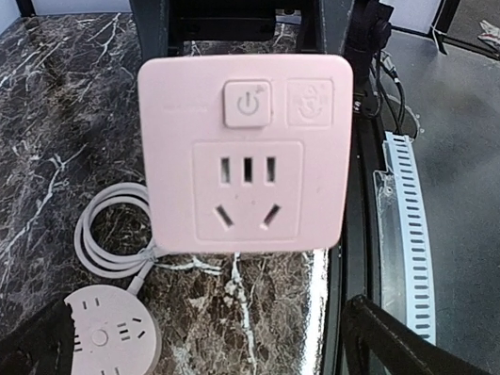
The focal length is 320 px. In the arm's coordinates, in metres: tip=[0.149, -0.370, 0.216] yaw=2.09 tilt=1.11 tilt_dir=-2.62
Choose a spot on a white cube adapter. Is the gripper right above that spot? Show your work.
White cube adapter: at (247, 132)
Spot straight below the gripper: (214, 356)
Error right in the picture: about 0.009 m
Error up in the picture: about 0.041 m
Picture right, in the arm's axes = (cos(yaw), sin(yaw)) = (cos(2.09), sin(2.09)) = (-0.496, 0.868)
Picture up, in the arm's axes = (-sin(yaw), cos(yaw)) = (-0.868, -0.496)
Move = error right * picture right + error up * picture up = 0.009 * (-0.496, 0.868) + 0.041 * (-0.868, -0.496) = (-0.040, -0.013) m
New position = tip + move = (0.149, -0.370) + (-0.040, -0.013) = (0.109, -0.383) m
Distance to move = sqrt((-0.040)^2 + (-0.013)^2) = 0.042 m
Lined up (within 0.02 m)? 0.042 >= 0.02, so no
